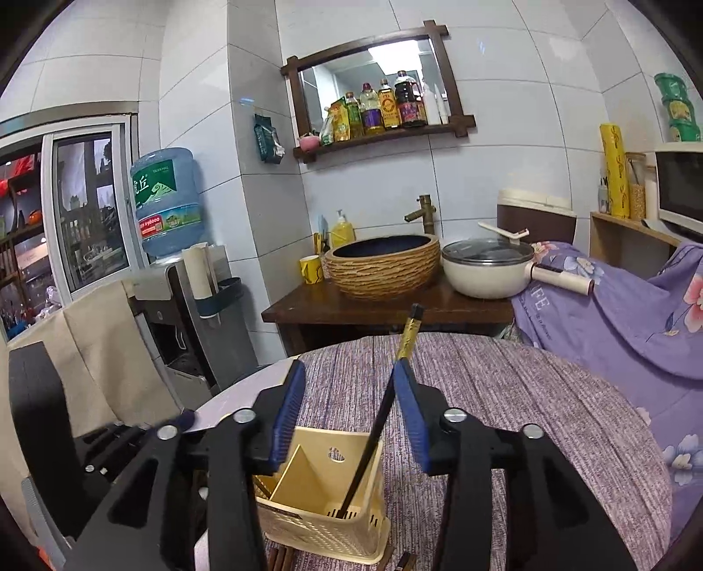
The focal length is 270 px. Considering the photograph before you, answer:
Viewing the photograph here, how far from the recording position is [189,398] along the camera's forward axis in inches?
37.11

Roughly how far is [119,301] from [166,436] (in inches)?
43.34

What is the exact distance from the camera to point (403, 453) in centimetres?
30.1

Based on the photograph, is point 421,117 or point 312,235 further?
point 312,235

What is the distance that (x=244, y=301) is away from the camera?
0.995 m

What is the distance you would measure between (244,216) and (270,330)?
0.436 m

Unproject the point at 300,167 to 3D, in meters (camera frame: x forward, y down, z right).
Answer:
(1.126, -0.587, -0.234)

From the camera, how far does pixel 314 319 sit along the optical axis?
32.48 inches

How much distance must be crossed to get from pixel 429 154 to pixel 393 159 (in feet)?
0.483

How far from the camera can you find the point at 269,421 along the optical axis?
3.17 inches

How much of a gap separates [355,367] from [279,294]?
0.591 metres

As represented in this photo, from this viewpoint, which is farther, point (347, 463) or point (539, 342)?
point (539, 342)

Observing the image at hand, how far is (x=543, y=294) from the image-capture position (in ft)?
1.870

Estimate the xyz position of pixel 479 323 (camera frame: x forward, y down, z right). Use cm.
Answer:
(64.4, 7.1, 33.1)

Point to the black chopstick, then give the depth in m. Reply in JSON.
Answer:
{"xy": [378, 422], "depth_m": 0.160}

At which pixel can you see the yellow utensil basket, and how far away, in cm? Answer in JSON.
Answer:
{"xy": [325, 523], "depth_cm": 11.4}

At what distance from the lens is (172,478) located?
0.049 metres

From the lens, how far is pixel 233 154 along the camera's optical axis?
77.4 cm
